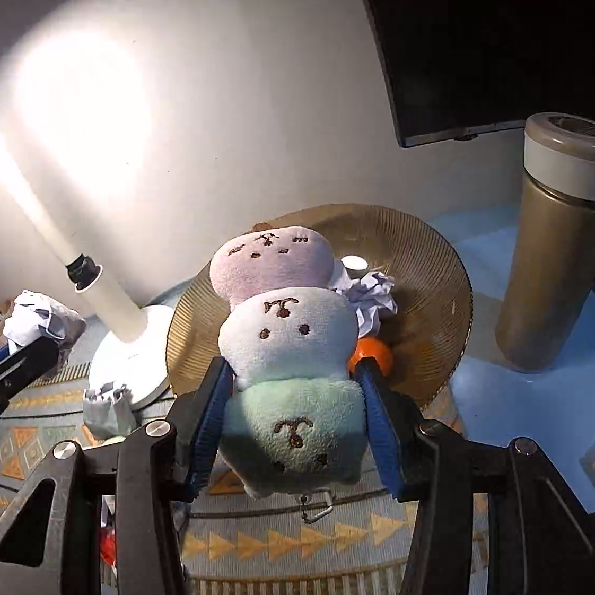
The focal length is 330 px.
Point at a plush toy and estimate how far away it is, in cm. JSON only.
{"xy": [299, 330], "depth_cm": 10.8}
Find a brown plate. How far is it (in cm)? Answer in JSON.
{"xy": [426, 337], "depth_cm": 26.3}
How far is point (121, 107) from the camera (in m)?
0.28
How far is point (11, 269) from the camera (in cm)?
38.8
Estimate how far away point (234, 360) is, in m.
0.11
